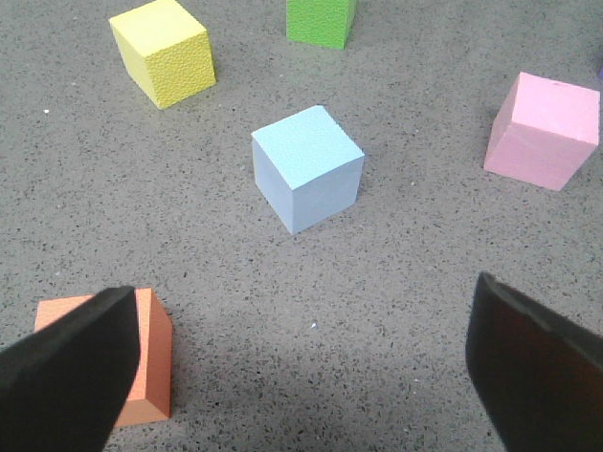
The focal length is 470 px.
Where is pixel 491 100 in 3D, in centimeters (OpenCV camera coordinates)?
(17.9, -11.8, 44.0)

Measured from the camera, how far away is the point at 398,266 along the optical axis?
34.7cm

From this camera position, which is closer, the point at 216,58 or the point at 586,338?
the point at 586,338

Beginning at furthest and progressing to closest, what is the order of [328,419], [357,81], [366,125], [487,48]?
[487,48]
[357,81]
[366,125]
[328,419]

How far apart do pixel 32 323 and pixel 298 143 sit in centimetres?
21.5

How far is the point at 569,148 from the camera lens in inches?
13.62

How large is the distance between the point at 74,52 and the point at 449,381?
1.465 ft

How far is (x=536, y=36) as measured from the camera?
19.36 inches

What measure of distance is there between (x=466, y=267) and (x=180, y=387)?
21.5 cm

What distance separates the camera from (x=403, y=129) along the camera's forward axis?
1.373 ft

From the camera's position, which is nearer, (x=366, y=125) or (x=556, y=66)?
(x=366, y=125)

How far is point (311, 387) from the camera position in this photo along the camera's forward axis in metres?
0.301

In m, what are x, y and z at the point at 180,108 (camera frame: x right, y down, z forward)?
(-0.110, -0.107, 0.425)

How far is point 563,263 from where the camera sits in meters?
0.352

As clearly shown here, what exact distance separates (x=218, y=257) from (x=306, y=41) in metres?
0.257

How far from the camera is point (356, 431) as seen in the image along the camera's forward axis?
0.289 metres

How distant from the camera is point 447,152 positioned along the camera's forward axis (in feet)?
1.331

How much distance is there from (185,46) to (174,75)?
28 mm

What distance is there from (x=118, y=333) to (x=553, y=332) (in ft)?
0.251

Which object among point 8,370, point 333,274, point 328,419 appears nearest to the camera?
point 8,370

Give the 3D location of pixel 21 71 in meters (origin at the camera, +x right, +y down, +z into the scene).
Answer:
(-0.266, -0.148, 0.445)

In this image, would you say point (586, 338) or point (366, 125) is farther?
point (366, 125)

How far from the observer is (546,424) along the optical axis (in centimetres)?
7.8
